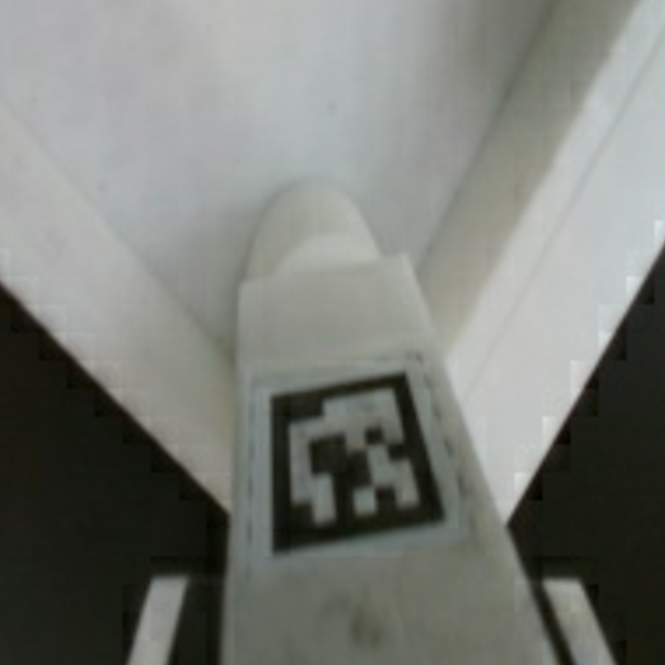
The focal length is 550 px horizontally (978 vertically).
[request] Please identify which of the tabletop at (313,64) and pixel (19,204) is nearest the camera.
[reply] pixel (19,204)
